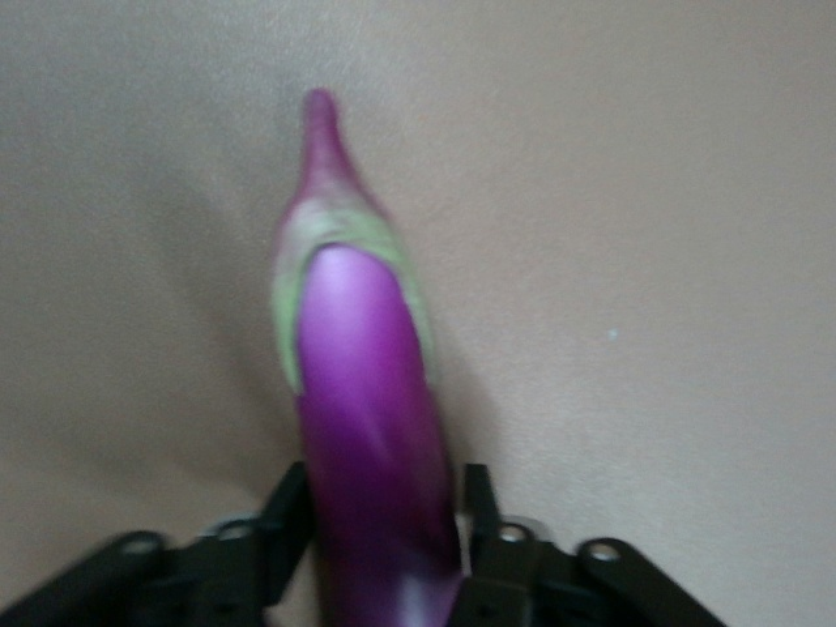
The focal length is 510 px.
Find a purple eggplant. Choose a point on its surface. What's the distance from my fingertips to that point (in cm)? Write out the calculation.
Where the fingertips would meet: pixel (390, 510), depth ≈ 16.4 cm
Purple eggplant: pixel (353, 329), depth ≈ 11.8 cm
Ahead = object depth - fingertip depth = 11.8 - 16.4 = -4.6 cm
Right of the fingertips ≈ -0.6 cm
Down from the fingertips ≈ -6.0 cm
Distance = √(ahead² + right² + down²) = √((-4.6)² + (-0.6)² + (-6.0)²) = 7.6 cm
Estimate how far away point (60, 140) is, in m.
0.14
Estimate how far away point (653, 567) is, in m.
0.10
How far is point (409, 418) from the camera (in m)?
0.12
